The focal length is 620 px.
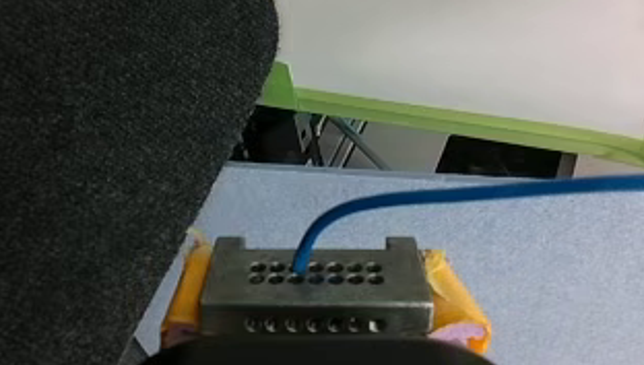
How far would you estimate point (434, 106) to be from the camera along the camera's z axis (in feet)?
1.42

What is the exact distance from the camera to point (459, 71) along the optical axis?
399mm

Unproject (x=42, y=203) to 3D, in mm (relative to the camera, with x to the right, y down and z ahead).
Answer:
(-144, 11, 318)

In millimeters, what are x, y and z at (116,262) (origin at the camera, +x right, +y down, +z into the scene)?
(-110, 43, 331)

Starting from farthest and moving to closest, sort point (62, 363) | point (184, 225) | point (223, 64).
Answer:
point (223, 64), point (184, 225), point (62, 363)

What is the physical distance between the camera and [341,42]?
1.396 feet

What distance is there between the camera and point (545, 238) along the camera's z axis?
0.44 m

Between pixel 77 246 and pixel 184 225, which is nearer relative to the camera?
pixel 77 246

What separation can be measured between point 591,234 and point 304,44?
0.24 metres

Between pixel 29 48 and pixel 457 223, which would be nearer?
pixel 29 48

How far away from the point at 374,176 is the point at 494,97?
0.09 m

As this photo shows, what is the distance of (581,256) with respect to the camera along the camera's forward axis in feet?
1.46

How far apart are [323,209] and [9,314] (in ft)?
0.75

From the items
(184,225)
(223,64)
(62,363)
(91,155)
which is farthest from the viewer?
(223,64)

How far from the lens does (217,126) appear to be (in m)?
0.38

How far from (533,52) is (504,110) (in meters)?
0.05

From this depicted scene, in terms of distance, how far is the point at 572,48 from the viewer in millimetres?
350

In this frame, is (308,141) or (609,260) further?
(308,141)

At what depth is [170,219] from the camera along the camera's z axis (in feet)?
1.15

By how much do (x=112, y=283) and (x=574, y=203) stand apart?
29.2 centimetres

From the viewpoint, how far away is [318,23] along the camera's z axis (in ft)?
1.39

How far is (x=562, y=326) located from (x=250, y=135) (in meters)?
0.49

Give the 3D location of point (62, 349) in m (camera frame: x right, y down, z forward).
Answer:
(-0.131, 0.085, 0.312)
